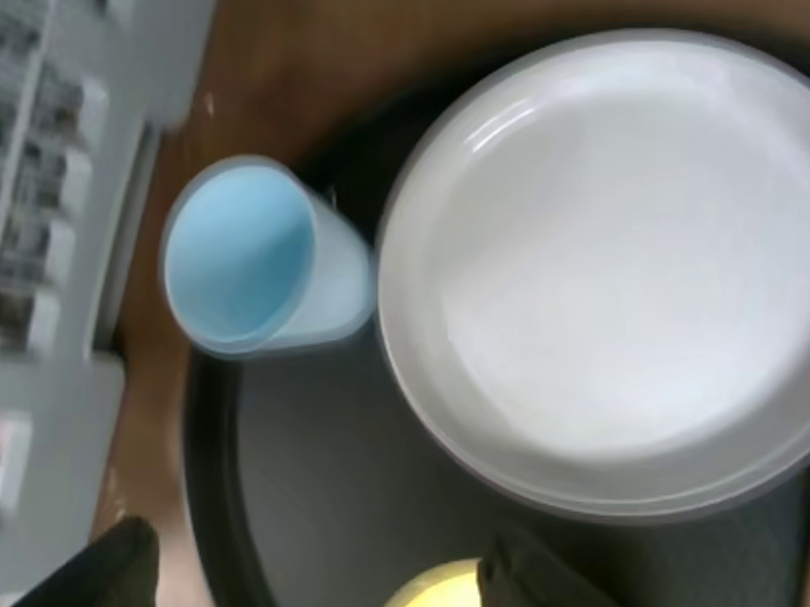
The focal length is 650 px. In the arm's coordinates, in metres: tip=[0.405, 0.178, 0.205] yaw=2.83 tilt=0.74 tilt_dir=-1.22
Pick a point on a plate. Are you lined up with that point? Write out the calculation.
Plate: pixel (635, 243)
Spot straight below the gripper: (553, 458)
Offset right in the image: about 0.036 m
Offset up in the image: about 0.088 m
Image right, in the arm's axes = (cos(yaw), sin(yaw)) = (cos(2.83), sin(2.83)) = (-0.952, 0.307)
Image up, in the arm's axes = (-sin(yaw), cos(yaw)) = (-0.307, -0.952)
Move = offset right * image right + offset up * image up = 0.036 * (-0.952, 0.307) + 0.088 * (-0.307, -0.952) = (-0.061, -0.073) m
Goal = tip + move = (0.405, 0.178) + (-0.061, -0.073) = (0.344, 0.105) m
Length of the move = sqrt((-0.061)^2 + (-0.073)^2) = 0.095 m
Lined up (within 0.02 m)? 0.095 >= 0.02, so no
